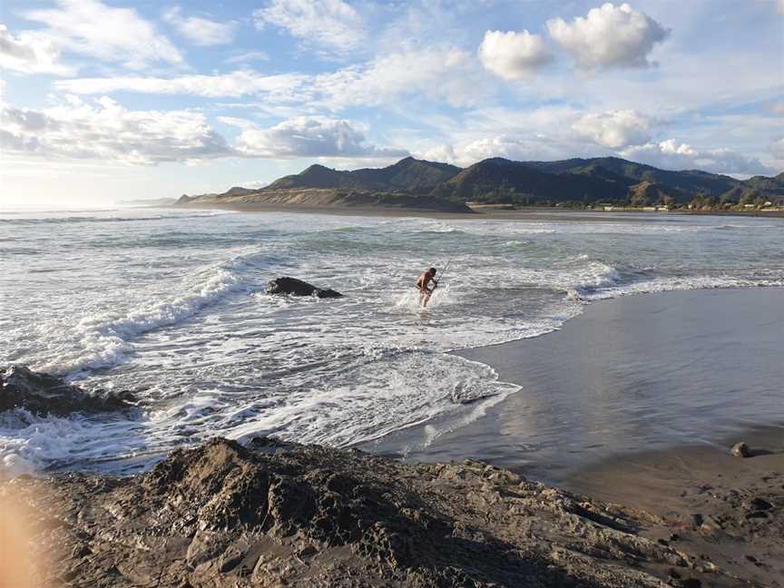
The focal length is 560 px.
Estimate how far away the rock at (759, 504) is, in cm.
441.8
